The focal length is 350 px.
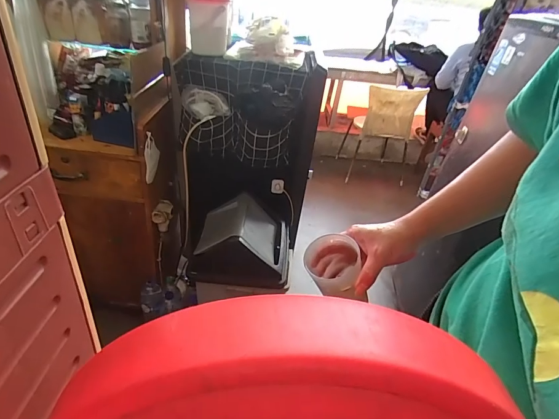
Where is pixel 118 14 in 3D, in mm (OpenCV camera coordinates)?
(-563, -683, 1173)

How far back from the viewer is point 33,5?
1.111 meters

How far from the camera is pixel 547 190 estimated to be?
292 millimetres

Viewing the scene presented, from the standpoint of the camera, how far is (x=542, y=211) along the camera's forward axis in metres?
0.286

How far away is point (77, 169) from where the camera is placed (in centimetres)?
110.8

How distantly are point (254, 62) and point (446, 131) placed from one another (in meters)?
1.011

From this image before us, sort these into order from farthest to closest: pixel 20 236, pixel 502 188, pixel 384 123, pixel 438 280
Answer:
1. pixel 384 123
2. pixel 438 280
3. pixel 502 188
4. pixel 20 236

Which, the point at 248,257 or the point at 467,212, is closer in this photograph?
the point at 467,212

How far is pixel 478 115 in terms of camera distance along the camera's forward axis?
4.364 ft

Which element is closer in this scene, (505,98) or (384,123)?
(505,98)

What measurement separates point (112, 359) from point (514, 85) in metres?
1.432

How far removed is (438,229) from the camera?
496mm

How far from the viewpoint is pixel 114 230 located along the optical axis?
1.261 m

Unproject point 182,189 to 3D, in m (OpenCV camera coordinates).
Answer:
(-0.371, -0.076, 1.300)

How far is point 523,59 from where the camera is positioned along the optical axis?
1.156m

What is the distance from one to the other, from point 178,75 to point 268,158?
1.253 ft

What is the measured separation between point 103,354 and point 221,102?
36.20 inches

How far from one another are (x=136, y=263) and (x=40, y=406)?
1143 mm

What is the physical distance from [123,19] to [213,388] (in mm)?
1365

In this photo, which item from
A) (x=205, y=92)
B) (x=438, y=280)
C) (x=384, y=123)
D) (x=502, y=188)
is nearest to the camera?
(x=502, y=188)

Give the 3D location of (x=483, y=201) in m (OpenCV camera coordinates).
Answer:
(0.269, -0.010, 0.485)

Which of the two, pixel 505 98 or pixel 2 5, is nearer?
pixel 2 5

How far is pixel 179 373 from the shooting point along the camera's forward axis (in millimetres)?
183
